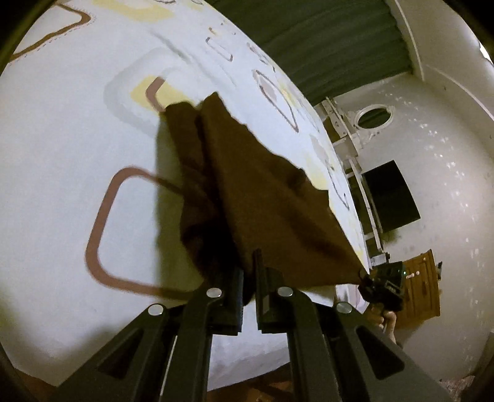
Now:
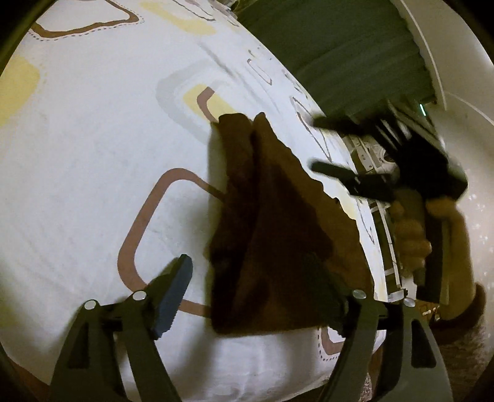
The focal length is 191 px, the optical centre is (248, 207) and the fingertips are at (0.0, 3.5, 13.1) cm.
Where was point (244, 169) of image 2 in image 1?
[195, 155]
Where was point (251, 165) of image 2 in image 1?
[200, 151]
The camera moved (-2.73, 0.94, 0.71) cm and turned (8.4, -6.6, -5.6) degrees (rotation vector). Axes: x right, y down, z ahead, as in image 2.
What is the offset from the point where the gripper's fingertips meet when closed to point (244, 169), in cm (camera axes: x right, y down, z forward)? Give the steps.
Match in image 1: (195, 155)
Lens distortion: too large to triangulate
Depth by eye ≈ 18.7 cm
Right of the camera = (x − centre x) × depth ÷ focal length = (244 − 248) × 18.7 ÷ 191 = -0.4 cm
Down from the camera = (y − centre y) × depth ÷ focal length = (169 − 207) × 18.7 ÷ 191 = -3.7 cm
Offset = (right, down, depth) − fingertips = (-0.4, -3.7, 18.7) − (0.0, 3.5, 13.1) = (-0.4, -7.2, 5.6) cm
Would the fingertips close on that exact spot? no
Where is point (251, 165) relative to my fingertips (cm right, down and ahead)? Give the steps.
Match in image 1: (200, 151)
Lens distortion: too large to triangulate
Depth by eye ≈ 19.5 cm
Right of the camera = (x − centre x) × depth ÷ focal length = (251 − 248) × 19.5 ÷ 191 = 0.3 cm
Down from the camera = (y − centre y) × depth ÷ focal length = (165 − 207) × 19.5 ÷ 191 = -4.3 cm
Offset = (right, down, depth) − fingertips = (0.3, -4.3, 19.5) − (0.0, 3.5, 13.1) = (0.3, -7.8, 6.4) cm
Would the fingertips close on that exact spot? no
